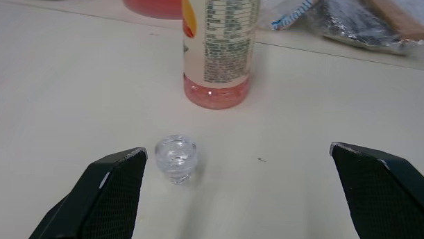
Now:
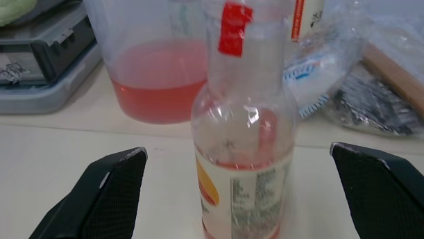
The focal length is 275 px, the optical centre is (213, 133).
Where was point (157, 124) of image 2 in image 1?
[155, 17]
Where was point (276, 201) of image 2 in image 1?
[243, 39]
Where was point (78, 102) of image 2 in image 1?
out of view
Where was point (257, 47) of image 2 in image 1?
out of view
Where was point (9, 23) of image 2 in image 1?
out of view
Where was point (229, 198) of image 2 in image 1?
[204, 25]
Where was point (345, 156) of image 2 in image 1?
on the gripper
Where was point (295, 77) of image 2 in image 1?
out of view
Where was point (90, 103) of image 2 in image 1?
out of view
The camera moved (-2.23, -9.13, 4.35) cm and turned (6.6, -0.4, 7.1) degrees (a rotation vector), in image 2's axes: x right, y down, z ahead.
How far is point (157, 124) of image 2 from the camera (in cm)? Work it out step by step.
In image 1: (155, 17)
Lens distortion: small
With the camera's turn undone = (155, 17) rotated by (-6.6, 0.4, -7.1) degrees = (148, 60)
Shift in y = 60 − 124 = -64 px
Pixels from centre = 60 − 133 = -73 px
Depth = (focal length × move down − pixels from centre × move ahead) / shift = (275 × (-9.13) − (-73) × 4.35) / (-64) = (-2510.75 − (-317.55)) / (-64) = -2193.2 / (-64) = 34.3 cm
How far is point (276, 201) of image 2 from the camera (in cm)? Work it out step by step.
In image 1: (243, 39)
Lens distortion: small
With the camera's turn undone = (243, 39) rotated by (-6.6, 0.4, -7.1) degrees = (234, 70)
Shift in y = 70 − 201 = -131 px
Pixels from centre = 70 − 133 = -63 px
Depth = (focal length × move down − pixels from centre × move ahead) / shift = (275 × (-9.13) − (-63) × 4.35) / (-131) = (-2510.75 − (-274.05)) / (-131) = -2236.7 / (-131) = 17.1 cm
